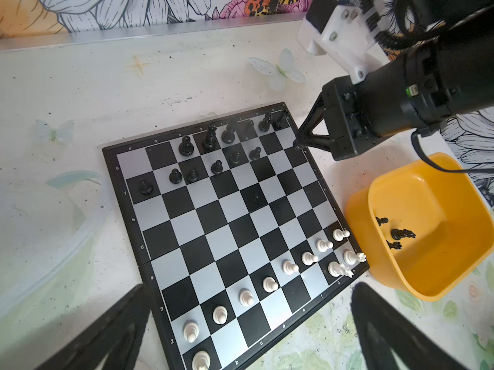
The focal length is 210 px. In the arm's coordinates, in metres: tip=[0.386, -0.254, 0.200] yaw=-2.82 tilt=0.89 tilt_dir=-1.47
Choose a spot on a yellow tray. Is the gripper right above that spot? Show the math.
Yellow tray: pixel (463, 272)
Going straight down, the gripper lands at: (212, 281)
Gap right in the image ~ 0.349 m
Gap up in the image ~ 0.007 m
Image right, in the arm's axes = (cos(yaw), sin(yaw)) = (cos(-2.82), sin(-2.82)) = (-0.949, -0.316)
Image up, in the arm's axes = (-sin(yaw), cos(yaw)) = (0.316, -0.949)
Move = gap right * image right + gap up * image up = 0.349 * (-0.949, -0.316) + 0.007 * (0.316, -0.949) = (-0.329, -0.117) m
New position = tip + move = (0.386, -0.254) + (-0.329, -0.117) = (0.057, -0.371) m
Length of the move = sqrt((-0.329)**2 + (-0.117)**2) = 0.349 m
Lined up (within 0.02 m)? 0.349 >= 0.02, so no
